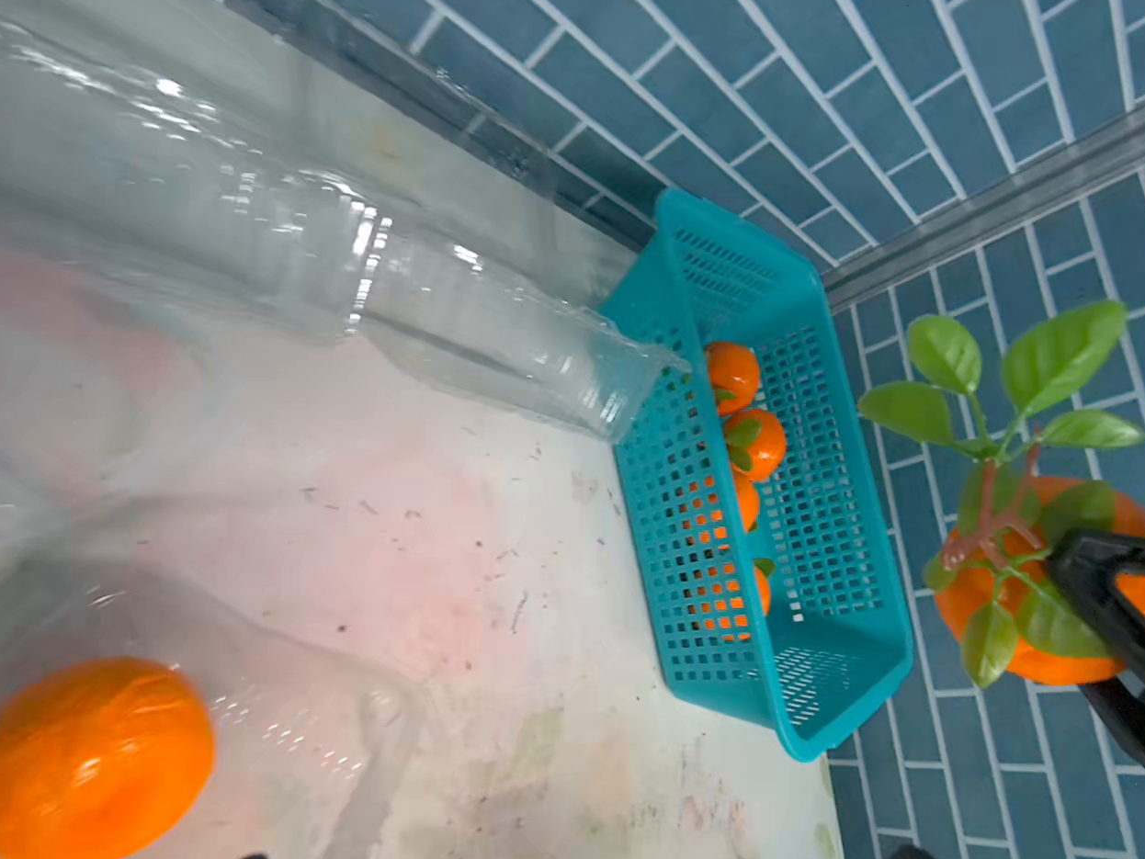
Prompt: i need the depth for the container located at (799, 667)
(Unit: cm) Leave out the unit.
Response: 51.8

Prompt: How long is the container located at (799, 667) in actual size, in cm? Leave out the unit.
Response: 35.1

Prompt: What's the camera's distance to the fruit located at (95, 755), in cm? Leave out the unit.
Response: 17.9

